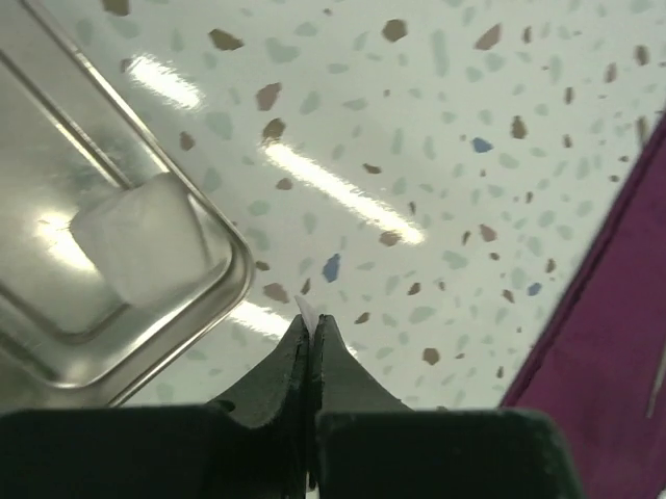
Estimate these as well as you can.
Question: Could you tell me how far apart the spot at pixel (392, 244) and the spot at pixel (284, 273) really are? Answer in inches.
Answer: 3.4 inches.

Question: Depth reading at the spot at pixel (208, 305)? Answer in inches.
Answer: 10.5 inches.

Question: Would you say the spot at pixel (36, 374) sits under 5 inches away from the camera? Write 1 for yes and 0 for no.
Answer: 0

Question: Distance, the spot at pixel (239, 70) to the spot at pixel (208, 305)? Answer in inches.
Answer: 5.9 inches.

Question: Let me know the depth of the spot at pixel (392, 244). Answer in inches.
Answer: 12.3 inches.

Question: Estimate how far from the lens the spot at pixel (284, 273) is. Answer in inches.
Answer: 11.3 inches.

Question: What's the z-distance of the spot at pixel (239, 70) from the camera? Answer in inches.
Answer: 9.9 inches.

